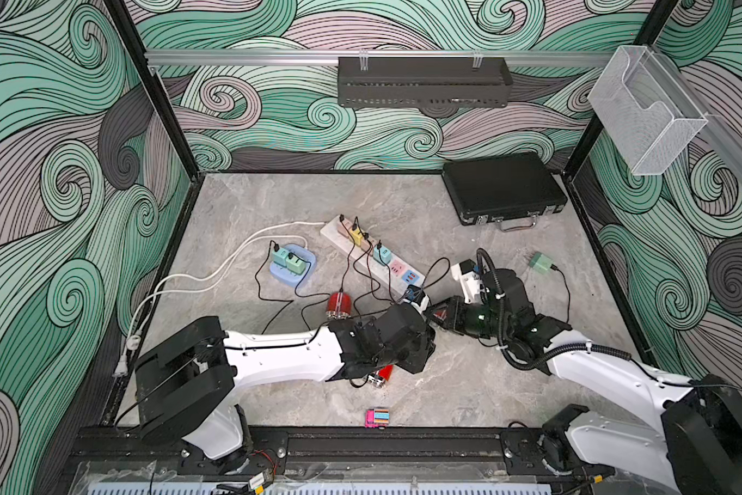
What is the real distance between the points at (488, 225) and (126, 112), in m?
0.965
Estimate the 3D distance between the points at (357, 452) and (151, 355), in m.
0.482
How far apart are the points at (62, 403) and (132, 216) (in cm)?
40.6
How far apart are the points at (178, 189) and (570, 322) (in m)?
1.121
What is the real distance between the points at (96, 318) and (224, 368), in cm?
57.7
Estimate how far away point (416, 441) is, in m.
0.774
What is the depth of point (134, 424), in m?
0.787
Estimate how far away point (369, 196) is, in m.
1.178
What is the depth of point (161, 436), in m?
0.433
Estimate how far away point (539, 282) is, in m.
0.996
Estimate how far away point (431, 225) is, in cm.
111.5
